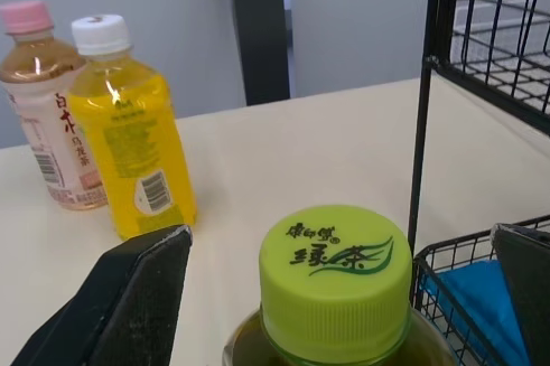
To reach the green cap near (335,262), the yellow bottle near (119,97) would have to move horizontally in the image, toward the right.
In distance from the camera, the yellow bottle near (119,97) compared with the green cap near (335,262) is farther.
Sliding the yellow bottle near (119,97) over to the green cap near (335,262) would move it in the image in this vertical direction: down.
